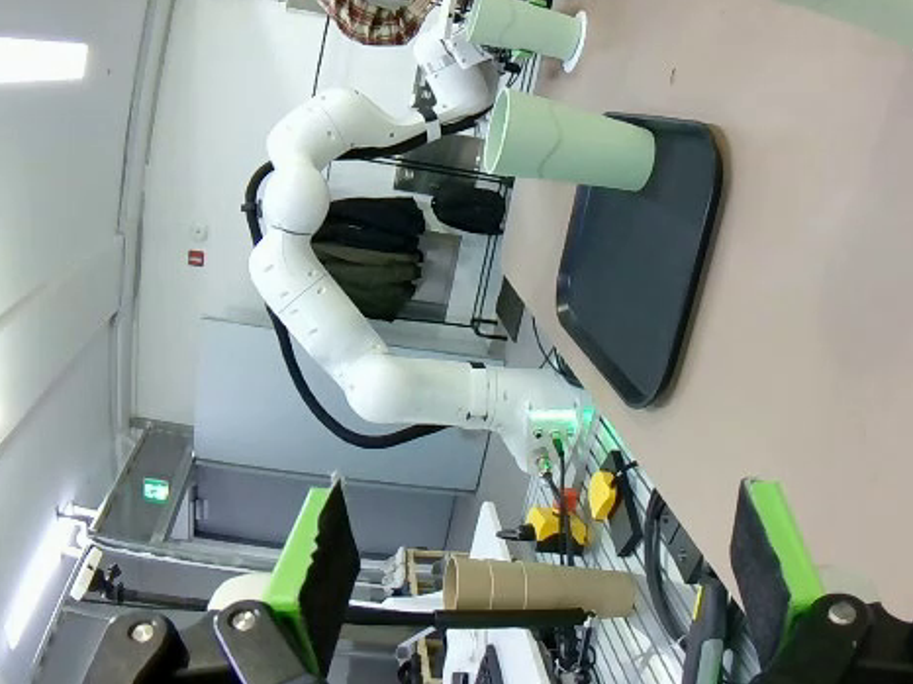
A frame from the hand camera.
the placed cup near <541, 138> length estimate: 6.6 in.
estimated width of the placed cup near <541, 138>: 2.9 in.
measured depth of the placed cup near <541, 138>: 25.6 in.
